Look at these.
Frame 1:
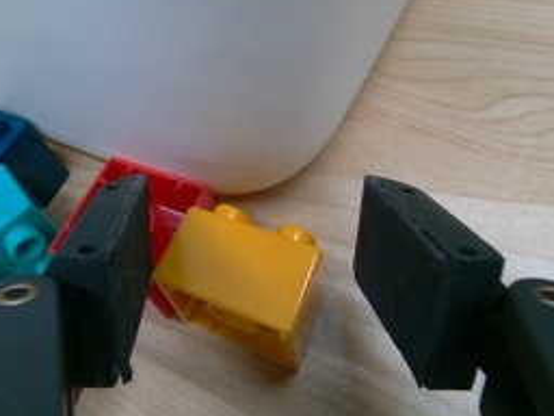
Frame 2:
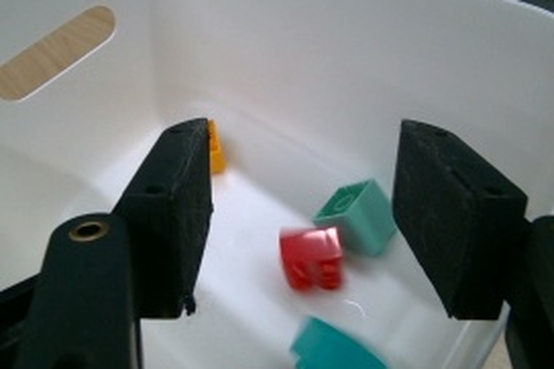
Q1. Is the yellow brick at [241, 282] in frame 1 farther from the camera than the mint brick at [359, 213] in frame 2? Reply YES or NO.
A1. NO.

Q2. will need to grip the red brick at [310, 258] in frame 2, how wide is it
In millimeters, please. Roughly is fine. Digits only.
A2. 33

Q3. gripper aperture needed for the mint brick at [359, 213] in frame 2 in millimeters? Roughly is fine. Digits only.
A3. 40

